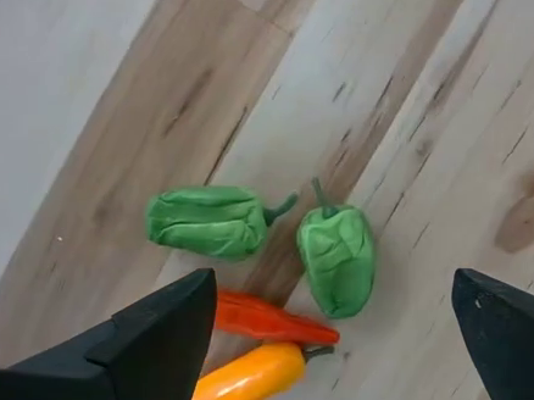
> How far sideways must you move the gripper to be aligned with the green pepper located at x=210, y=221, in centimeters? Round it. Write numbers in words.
four centimetres left
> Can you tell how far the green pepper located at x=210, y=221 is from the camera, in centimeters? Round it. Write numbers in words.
twelve centimetres
